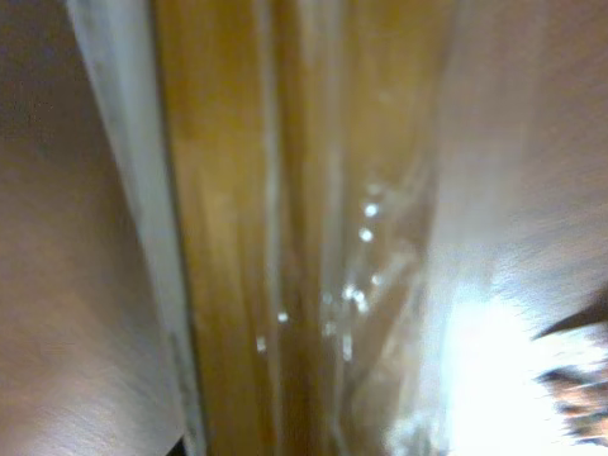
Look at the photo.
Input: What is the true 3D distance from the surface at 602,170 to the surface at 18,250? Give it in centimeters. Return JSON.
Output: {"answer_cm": 20.8}
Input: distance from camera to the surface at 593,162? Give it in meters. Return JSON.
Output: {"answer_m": 0.140}
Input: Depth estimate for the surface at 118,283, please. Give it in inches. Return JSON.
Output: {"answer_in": 5.9}
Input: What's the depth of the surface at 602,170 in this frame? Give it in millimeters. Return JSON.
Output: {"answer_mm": 141}
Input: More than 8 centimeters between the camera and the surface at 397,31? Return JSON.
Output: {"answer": true}
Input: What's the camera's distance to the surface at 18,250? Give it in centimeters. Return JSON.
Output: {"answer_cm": 14.6}
